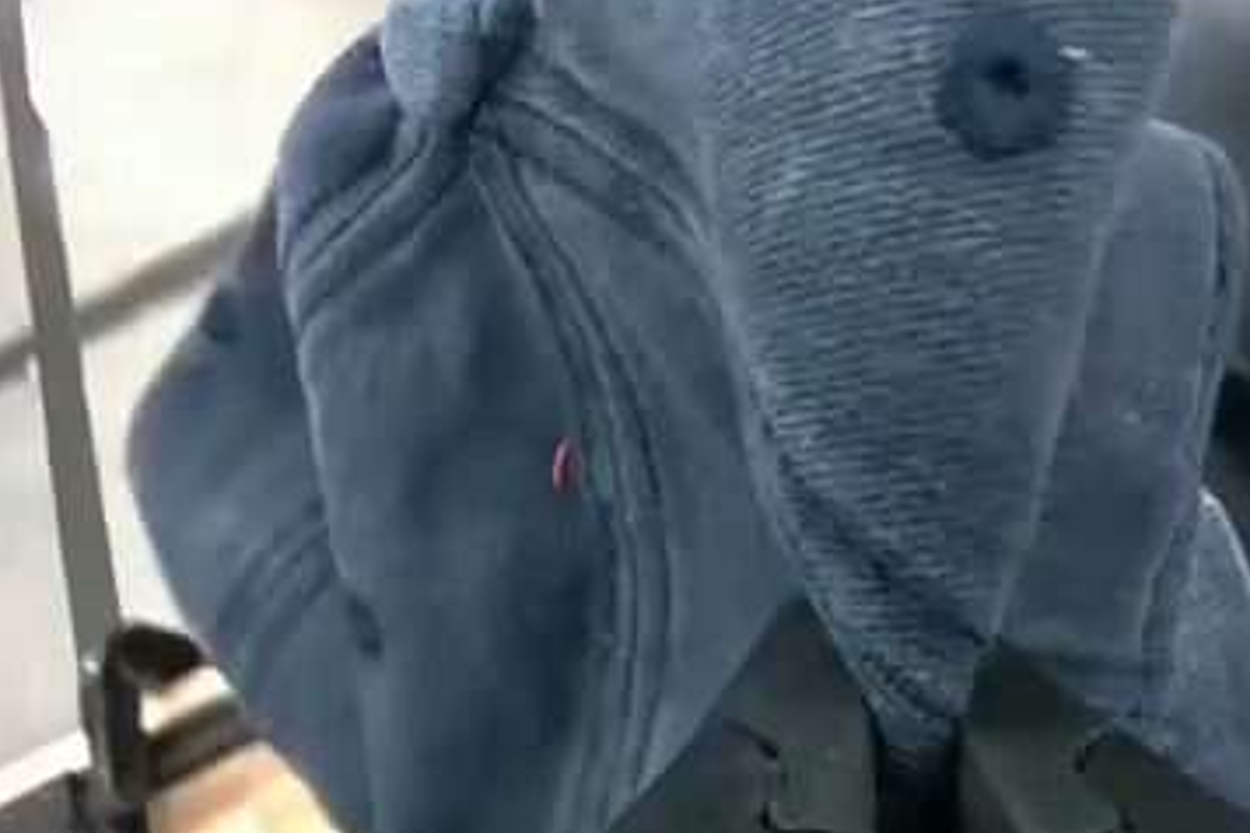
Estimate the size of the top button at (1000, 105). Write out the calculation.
Real size ≈ 1.1 cm
Edges: (983, 157), (1030, 18)
Size in pixels = √((1030 − 983)² + (157 − 18)²) = 147 px
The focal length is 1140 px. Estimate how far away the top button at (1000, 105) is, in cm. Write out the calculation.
Distance from the camera = focal length × real size / size in pixels = 1140 × 1.1 / 147 = 8.5 cm
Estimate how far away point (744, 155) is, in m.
0.09
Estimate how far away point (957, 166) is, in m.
0.08
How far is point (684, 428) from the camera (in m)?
0.11
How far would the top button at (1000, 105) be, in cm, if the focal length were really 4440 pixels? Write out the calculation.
Distance from the camera = focal length × real size / size in pixels = 4440 × 1.1 / 147 = 33.2 cm
